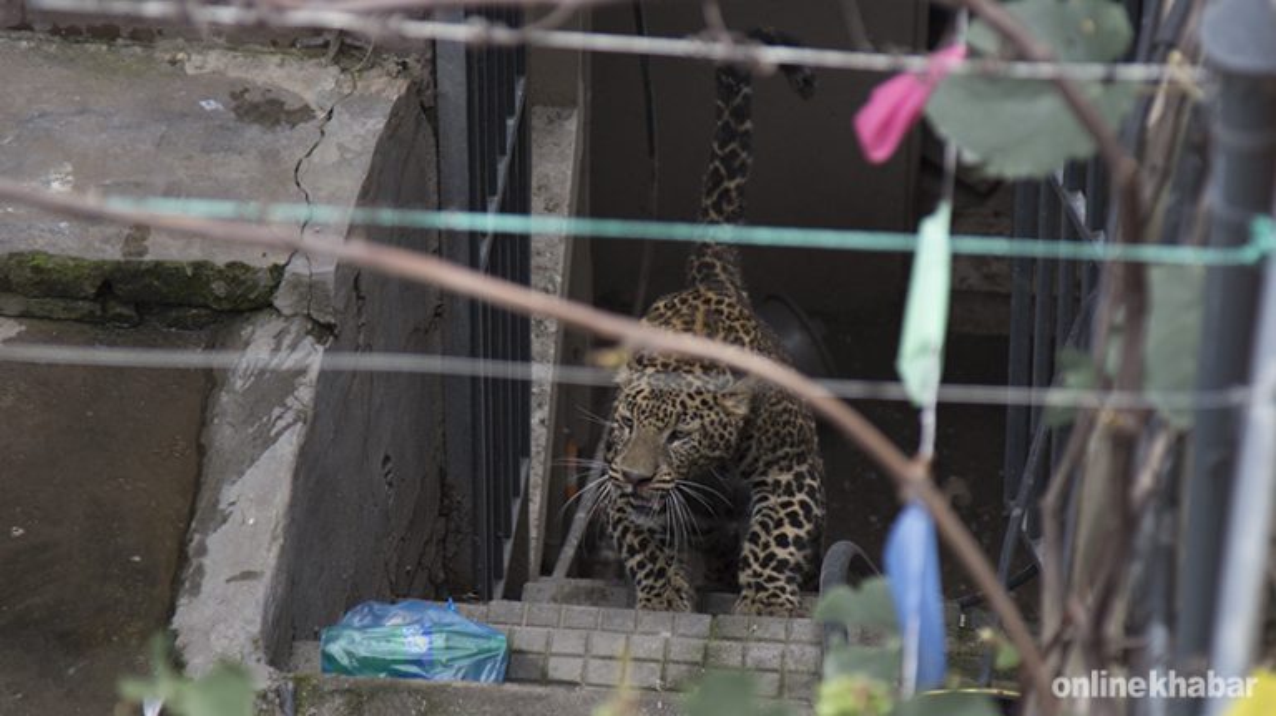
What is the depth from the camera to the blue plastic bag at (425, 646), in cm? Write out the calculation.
Edge pixels: (321, 634), (508, 645)
Real size across the view ≈ 26.9 cm
Apparent size = sqrt((508 - 321)^2 + (645 - 634)^2) = 187 px
Focal length ≈ 11940 px
Depth = focal length * real size / apparent size = 11940 * 26.9 / 187 = 1717.6 cm
